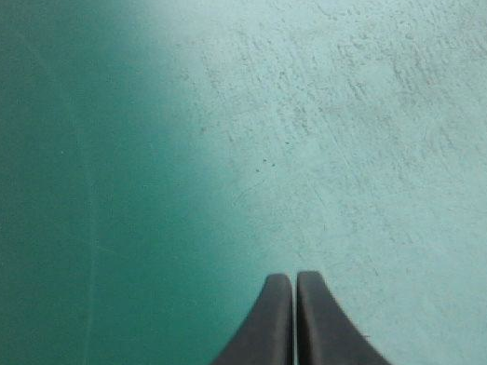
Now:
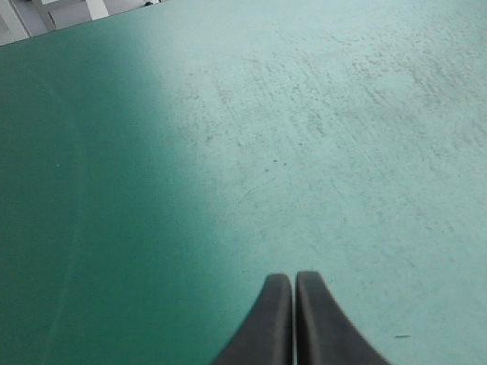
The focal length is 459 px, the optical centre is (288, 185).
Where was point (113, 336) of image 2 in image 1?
[139, 328]
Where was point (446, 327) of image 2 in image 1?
[397, 329]
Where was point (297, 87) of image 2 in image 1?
[284, 72]
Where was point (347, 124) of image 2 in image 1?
[330, 122]
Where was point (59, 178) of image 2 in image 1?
[66, 167]
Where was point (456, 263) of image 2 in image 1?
[411, 274]
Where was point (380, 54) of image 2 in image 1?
[364, 35]
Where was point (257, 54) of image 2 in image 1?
[243, 24]
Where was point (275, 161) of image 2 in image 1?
[264, 161]
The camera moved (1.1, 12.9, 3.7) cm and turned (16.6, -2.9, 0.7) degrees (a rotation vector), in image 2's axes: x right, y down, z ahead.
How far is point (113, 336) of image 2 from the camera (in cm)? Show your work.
In image 1: (139, 328)
Lens distortion: small
Without the rotation = (139, 328) rotated by (-16.6, 2.9, -0.7) degrees = (147, 492)
Parallax in y = 492 - 336 = 156 px
Pixels from centre = 492 - 185 = 307 px
Depth = (focal length · move down - pixels from centre · move ahead) / parallax = (459 · 12.9 - 307 · 3.7) / 156 = (5921.1 - 1135.9) / 156 = 4785.2 / 156 = 30.7 cm
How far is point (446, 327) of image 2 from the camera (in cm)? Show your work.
In image 1: (397, 329)
Lens distortion: small
Without the rotation = (397, 329) rotated by (-16.6, 2.9, -0.7) degrees = (444, 497)
Parallax in y = 497 - 327 = 170 px
Pixels from centre = 497 - 185 = 312 px
Depth = (focal length · move down - pixels from centre · move ahead) / parallax = (459 · 12.9 - 312 · 3.7) / 170 = (5921.1 - 1154.4) / 170 = 4766.7 / 170 = 28.0 cm
